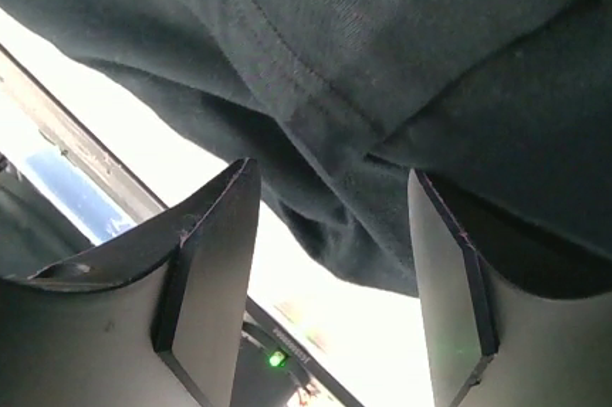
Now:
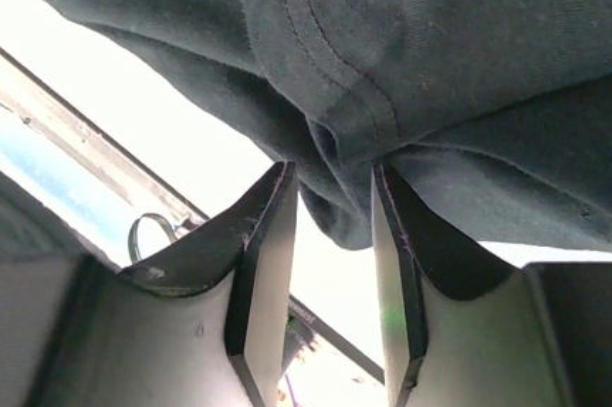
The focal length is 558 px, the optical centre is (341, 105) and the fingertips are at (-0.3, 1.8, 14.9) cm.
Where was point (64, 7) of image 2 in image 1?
[63, 45]
